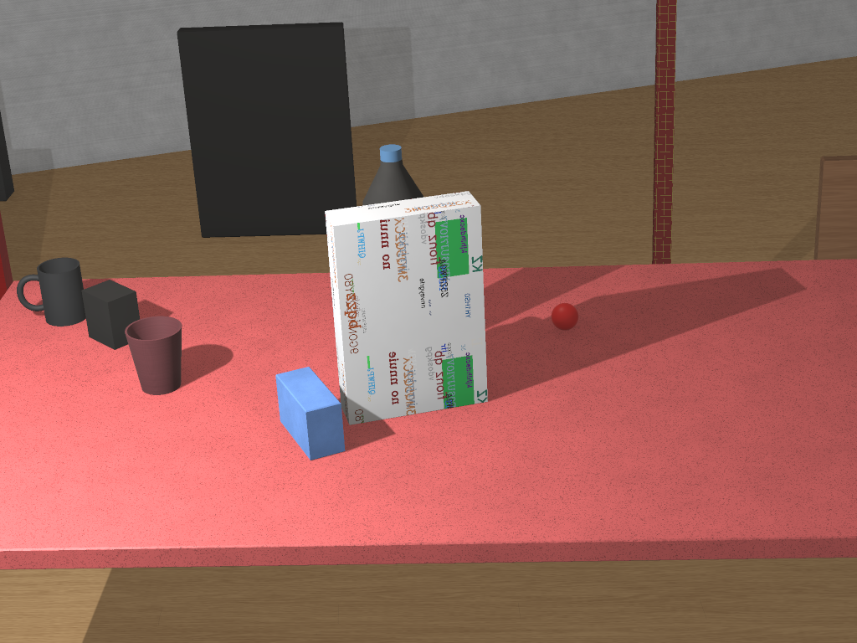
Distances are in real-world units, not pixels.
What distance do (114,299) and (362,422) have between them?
46.6 cm

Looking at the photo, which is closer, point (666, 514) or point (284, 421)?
point (666, 514)

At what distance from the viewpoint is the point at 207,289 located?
2480 millimetres

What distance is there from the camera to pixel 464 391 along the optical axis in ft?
6.81

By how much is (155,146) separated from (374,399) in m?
3.65

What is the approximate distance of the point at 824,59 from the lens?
6164 millimetres

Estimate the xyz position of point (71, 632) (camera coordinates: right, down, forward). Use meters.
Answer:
(-0.693, 0.604, 2.970)

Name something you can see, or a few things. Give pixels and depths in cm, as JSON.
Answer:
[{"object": "block", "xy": [110, 312], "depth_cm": 226.8}, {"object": "ball", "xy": [564, 316], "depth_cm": 225.6}]

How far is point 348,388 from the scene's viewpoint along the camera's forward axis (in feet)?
6.65

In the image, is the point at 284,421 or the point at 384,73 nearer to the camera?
the point at 284,421

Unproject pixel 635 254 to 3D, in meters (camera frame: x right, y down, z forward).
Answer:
(0.608, -0.195, 4.491)

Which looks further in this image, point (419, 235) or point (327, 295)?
point (327, 295)

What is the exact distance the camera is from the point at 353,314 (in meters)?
1.99

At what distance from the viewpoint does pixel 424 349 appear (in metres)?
2.03

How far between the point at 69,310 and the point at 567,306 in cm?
77.0

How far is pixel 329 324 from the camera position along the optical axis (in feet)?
7.67

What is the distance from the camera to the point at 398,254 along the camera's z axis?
1966mm

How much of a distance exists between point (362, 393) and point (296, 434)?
0.343 feet
